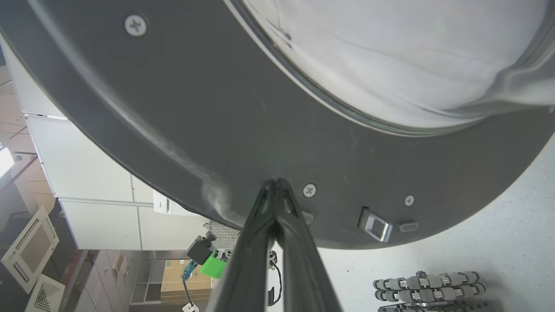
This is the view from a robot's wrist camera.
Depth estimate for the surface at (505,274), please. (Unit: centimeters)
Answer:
34.1
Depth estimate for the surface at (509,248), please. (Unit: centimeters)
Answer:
34.7
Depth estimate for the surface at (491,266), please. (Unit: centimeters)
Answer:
34.6
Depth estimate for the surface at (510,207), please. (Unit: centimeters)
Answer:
36.9
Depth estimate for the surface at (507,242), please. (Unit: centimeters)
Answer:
35.2
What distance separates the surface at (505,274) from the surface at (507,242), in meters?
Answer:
0.055
